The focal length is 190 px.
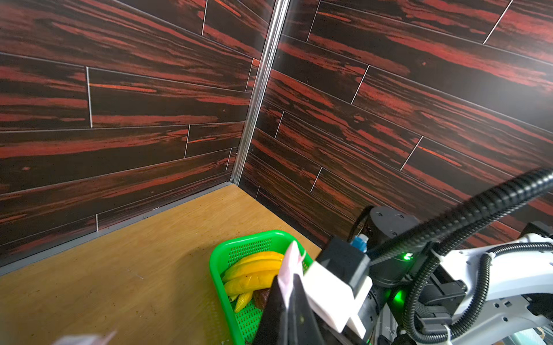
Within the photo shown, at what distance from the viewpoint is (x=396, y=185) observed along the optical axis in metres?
0.618

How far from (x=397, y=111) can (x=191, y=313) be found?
2.384 ft

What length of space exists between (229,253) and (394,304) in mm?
390

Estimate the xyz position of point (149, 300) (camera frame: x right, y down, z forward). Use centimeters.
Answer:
(-29.4, 25.3, 41.8)

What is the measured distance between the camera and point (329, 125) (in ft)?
2.222

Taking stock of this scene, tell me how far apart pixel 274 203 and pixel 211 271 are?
474 mm

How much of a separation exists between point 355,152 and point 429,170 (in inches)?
8.36

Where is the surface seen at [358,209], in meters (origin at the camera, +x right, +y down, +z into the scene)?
(0.257, 0.112, 0.690)

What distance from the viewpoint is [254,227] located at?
71.0 centimetres

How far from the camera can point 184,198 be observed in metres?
0.722

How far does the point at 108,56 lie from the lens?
0.363 metres

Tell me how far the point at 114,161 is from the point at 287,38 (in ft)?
2.084

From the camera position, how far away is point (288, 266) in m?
0.090

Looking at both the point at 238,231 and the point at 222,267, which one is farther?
the point at 238,231

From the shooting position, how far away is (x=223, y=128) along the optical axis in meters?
0.722

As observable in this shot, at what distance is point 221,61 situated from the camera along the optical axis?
0.579m

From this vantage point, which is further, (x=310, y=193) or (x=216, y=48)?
(x=310, y=193)

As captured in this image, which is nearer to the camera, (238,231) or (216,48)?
(216,48)

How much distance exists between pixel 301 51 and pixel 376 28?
234 mm

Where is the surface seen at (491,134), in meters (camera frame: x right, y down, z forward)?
(0.524, -0.100, 0.494)

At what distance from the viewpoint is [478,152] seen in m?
0.513

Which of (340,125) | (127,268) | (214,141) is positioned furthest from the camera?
(214,141)

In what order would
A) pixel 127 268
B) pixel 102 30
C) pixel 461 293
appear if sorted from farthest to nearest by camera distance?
pixel 127 268 > pixel 102 30 > pixel 461 293
